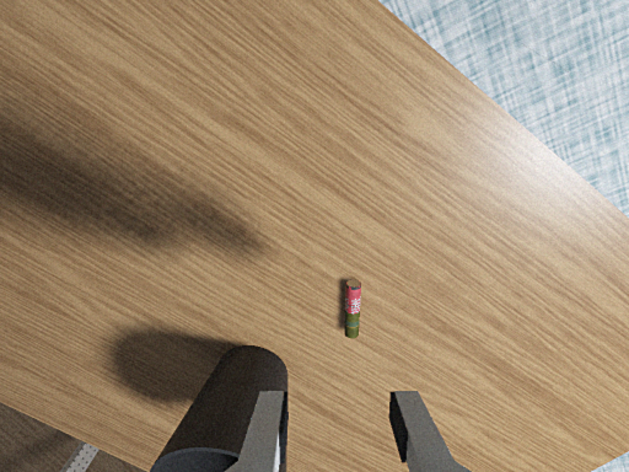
1. Give the depth of the battery at <353, 309> relative to the camera.
A. 1165 millimeters
B. 2513 millimeters
C. 250 millimeters
D. 540 millimeters
C
2. camera to the point at <334, 267> distance pls
A. 77 millimeters
B. 249 millimeters
C. 448 millimeters
D. 139 millimeters
B
3. Calculate the distance from the battery at <353, 309> to the cup at <224, 413>.
A. 213 millimeters
B. 104 millimeters
B
4. Tell me if the cup at <224, 413> is beyond 300 millimeters from the camera.
A. Yes
B. No
B
5. Can you tell me which is farther away, the point at <269, 320> or the point at <527, 80>?
A. the point at <269, 320>
B. the point at <527, 80>
A
6. Between the point at <23, 425> and the point at <123, 290>, which is at greater depth?
A. the point at <23, 425>
B. the point at <123, 290>
A
7. So how far away from us is the point at <108, 90> in this picture?
A. 210 millimeters
B. 104 millimeters
A
8. Quick one: depth of the point at <41, 127>?
A. 2082 millimeters
B. 988 millimeters
C. 223 millimeters
D. 469 millimeters
C
